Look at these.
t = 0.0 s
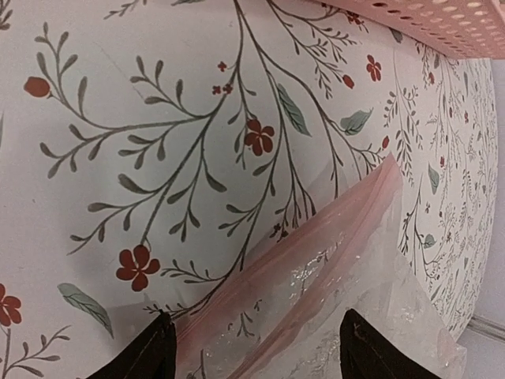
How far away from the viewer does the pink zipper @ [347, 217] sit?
Approx. 0.147 metres

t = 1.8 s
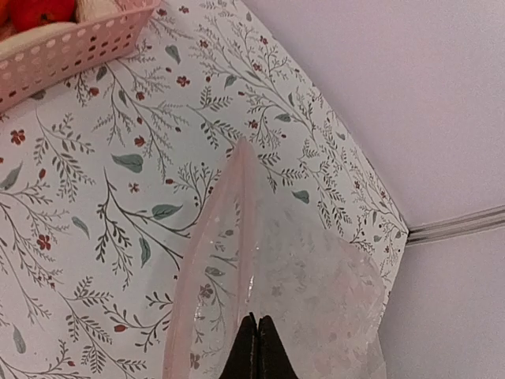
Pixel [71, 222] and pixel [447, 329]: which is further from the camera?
Pixel [447, 329]

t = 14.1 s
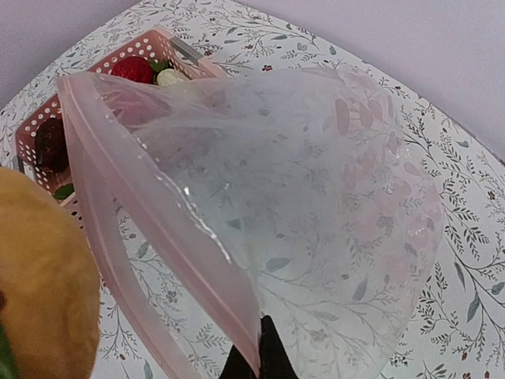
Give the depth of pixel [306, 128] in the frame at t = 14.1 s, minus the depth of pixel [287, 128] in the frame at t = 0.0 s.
0.222 metres

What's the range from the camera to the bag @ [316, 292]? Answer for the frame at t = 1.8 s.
Approx. 0.336 metres

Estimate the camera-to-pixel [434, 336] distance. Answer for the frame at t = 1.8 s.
Approx. 0.342 metres

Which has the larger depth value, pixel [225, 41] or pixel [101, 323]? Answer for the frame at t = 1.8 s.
Pixel [225, 41]

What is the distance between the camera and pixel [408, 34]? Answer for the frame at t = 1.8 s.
Approx. 0.323 metres

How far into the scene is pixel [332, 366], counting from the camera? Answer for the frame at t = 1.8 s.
Approx. 0.316 metres

